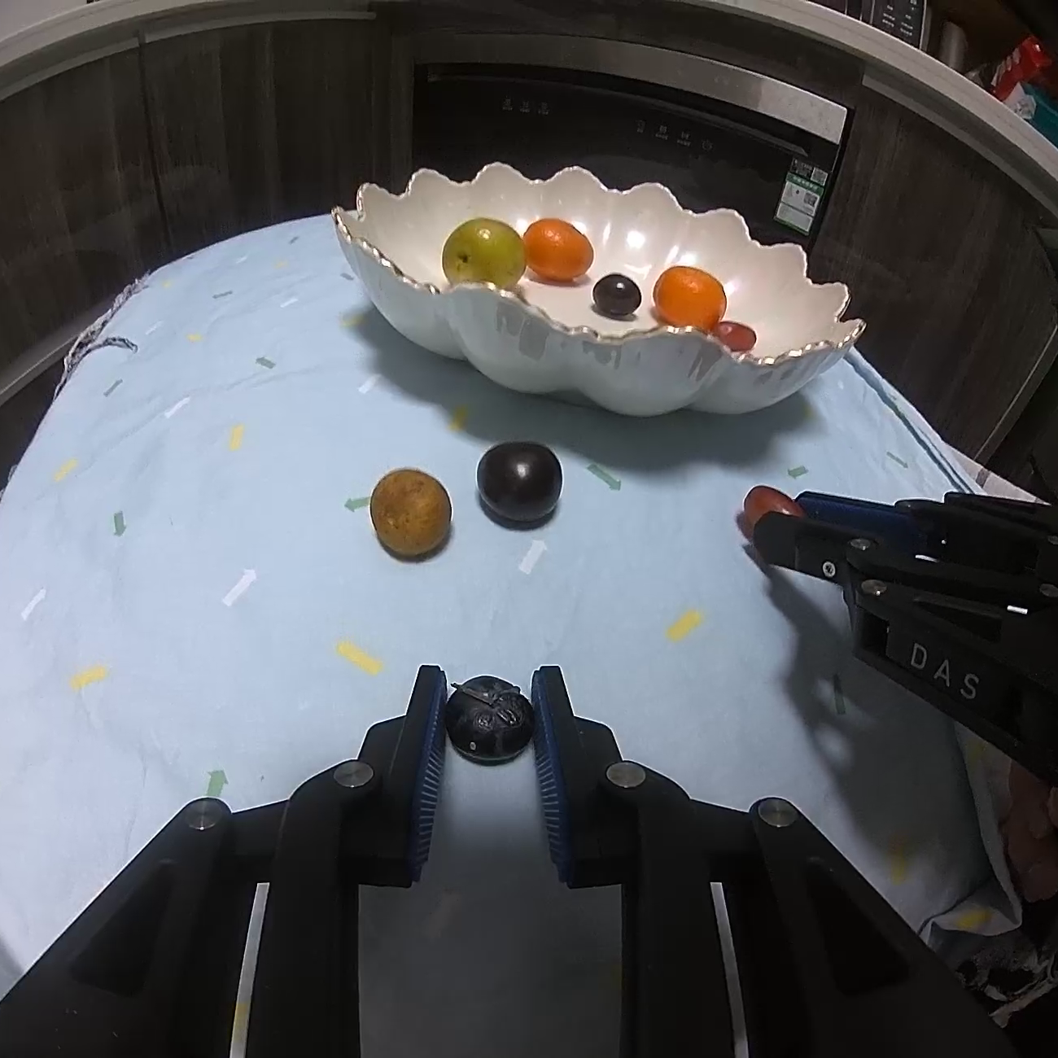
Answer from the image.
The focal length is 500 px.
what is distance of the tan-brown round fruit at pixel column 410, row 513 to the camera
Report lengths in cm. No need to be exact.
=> The depth is 15 cm.
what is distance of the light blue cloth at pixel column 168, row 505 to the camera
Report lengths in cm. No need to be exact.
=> The depth is 16 cm.
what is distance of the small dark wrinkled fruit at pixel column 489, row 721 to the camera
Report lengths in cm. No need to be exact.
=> The depth is 11 cm.
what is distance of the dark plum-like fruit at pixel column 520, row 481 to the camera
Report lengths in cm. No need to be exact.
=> The depth is 16 cm.
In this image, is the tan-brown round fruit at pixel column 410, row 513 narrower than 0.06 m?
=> yes
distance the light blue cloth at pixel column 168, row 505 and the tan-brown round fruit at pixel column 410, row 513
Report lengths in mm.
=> Close to 102 mm.
